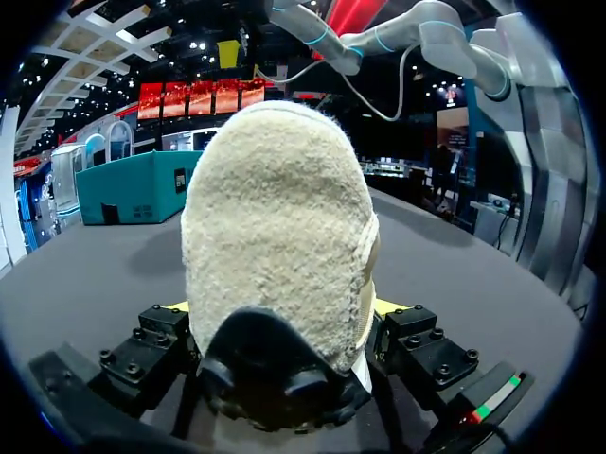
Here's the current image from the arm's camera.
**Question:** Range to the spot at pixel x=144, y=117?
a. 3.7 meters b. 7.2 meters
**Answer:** a

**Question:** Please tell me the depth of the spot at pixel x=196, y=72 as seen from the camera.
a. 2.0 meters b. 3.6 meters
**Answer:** b

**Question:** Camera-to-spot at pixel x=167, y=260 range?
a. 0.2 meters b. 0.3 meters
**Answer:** a

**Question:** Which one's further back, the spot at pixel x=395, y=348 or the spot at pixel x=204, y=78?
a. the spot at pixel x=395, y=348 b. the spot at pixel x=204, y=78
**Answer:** b

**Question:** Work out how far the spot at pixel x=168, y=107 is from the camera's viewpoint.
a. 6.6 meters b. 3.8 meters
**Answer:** b

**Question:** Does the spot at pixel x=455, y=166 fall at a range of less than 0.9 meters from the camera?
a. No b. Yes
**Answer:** a

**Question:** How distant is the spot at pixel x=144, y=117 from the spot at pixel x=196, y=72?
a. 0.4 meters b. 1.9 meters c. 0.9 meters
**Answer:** b

